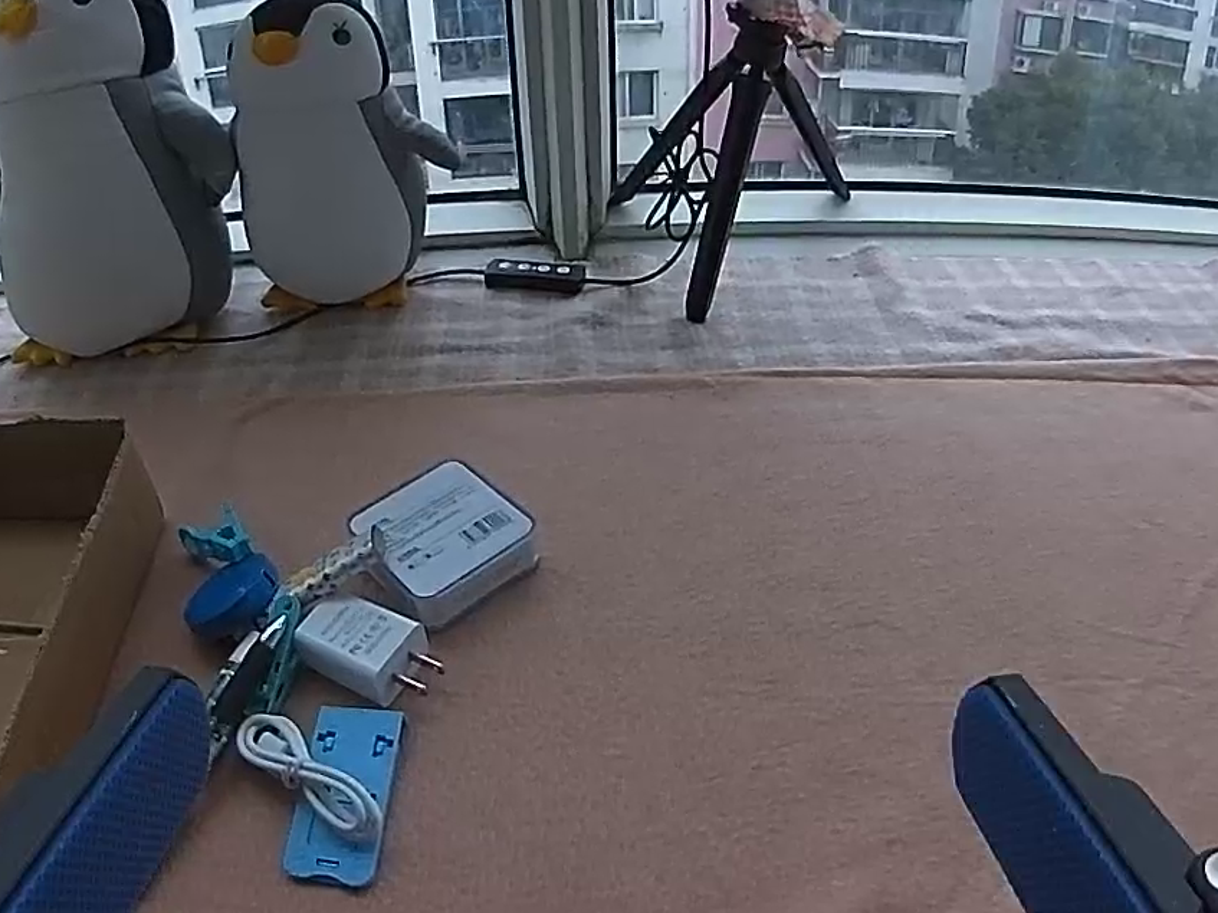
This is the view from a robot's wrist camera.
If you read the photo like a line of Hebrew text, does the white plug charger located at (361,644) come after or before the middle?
after
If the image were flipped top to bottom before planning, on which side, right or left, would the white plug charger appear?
left
